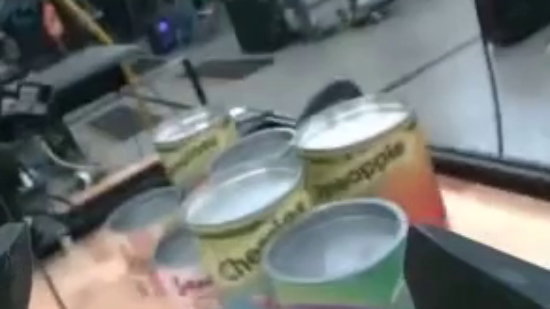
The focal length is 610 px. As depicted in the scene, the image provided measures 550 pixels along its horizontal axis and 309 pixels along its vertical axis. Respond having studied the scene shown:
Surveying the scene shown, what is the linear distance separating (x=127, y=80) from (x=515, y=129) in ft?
5.937

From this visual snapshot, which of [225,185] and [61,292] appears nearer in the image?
[225,185]

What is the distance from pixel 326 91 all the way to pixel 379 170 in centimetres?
45.8

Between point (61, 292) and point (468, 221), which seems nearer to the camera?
point (468, 221)

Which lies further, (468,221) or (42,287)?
(42,287)

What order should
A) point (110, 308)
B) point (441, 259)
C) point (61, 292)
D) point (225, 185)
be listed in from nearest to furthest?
point (441, 259)
point (225, 185)
point (110, 308)
point (61, 292)

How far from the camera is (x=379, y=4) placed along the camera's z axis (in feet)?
15.655

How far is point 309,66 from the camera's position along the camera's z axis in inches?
167.00

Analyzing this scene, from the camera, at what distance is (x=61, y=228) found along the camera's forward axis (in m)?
0.738

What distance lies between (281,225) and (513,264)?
0.685 feet

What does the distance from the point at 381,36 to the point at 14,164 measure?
376.7 cm

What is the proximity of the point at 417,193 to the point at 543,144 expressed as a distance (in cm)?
217.6

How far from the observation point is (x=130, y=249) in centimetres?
44.5

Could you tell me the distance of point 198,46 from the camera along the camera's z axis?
5.016 meters

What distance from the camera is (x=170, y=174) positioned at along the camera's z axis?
46.5cm

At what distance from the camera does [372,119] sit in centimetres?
34.6

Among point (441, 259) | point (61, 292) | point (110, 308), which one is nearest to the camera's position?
point (441, 259)

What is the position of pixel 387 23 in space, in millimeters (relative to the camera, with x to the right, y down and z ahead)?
(762, -923, 4481)

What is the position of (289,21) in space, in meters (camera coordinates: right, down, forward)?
(0.089, -1.030, 4.820)

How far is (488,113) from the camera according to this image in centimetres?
270.2

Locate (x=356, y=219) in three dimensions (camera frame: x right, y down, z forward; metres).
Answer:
(0.036, 0.030, 0.292)

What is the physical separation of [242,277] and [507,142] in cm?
229.6

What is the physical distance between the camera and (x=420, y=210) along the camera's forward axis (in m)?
0.346
